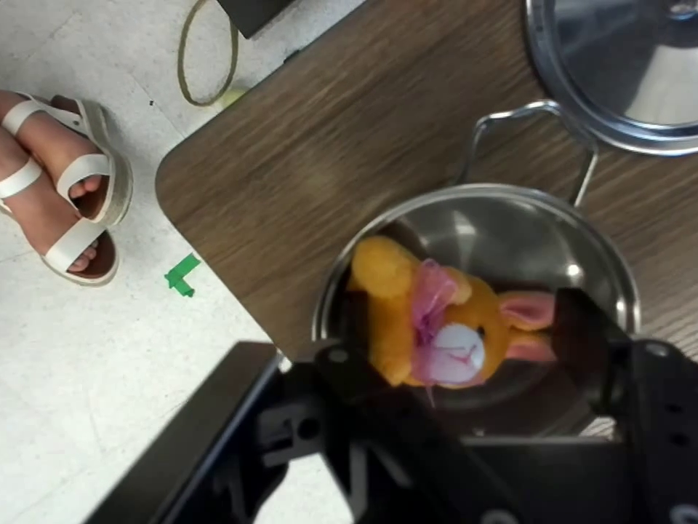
The silver lid is how far from the camera? Reply in plain English. Don't guess: give "absent" if it isn't shown. Answer: Around 0.149m.
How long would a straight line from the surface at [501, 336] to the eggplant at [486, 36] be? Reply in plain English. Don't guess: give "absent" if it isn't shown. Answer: absent
How far apart, point to point, are the surface at [681, 118] and the plush toy at [485, 308]? Reply in plain English. Don't guess: give "absent" if it isn't shown. Answer: 0.081m or so.
